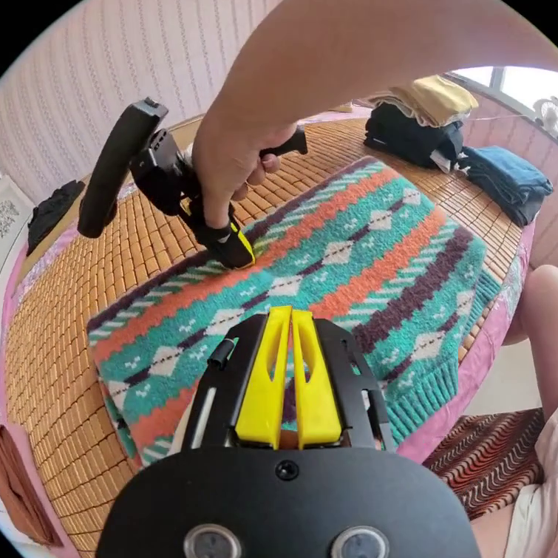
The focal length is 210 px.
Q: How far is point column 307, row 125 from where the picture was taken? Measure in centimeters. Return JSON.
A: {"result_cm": 71.7}
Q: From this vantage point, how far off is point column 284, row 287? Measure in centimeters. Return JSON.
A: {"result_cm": 24.6}
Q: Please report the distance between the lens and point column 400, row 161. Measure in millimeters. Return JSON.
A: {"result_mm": 487}
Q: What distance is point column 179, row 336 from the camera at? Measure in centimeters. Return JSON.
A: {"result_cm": 21.8}
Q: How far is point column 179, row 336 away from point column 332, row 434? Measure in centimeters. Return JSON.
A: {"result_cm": 21.1}
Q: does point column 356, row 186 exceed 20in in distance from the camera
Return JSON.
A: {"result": false}
